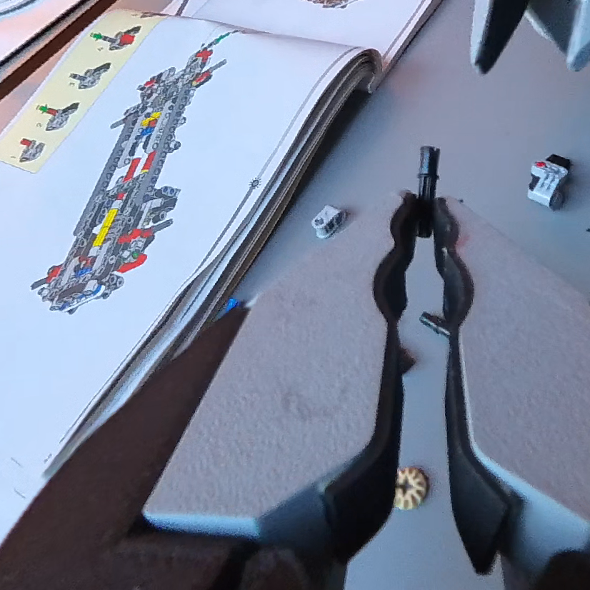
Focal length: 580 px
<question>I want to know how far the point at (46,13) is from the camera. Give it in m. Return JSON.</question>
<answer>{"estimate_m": 0.477}</answer>
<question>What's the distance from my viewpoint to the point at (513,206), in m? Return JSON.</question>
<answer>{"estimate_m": 0.229}</answer>
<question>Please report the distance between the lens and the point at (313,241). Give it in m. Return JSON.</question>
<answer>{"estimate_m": 0.261}</answer>
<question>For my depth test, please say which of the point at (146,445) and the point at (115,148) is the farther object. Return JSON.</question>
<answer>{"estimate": "point at (115,148)"}</answer>
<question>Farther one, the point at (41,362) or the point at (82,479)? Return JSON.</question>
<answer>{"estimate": "point at (41,362)"}</answer>
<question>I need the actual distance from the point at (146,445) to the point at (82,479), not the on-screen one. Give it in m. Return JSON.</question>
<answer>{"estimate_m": 0.007}</answer>
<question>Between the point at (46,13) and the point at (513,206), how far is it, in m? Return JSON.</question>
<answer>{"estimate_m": 0.410}</answer>
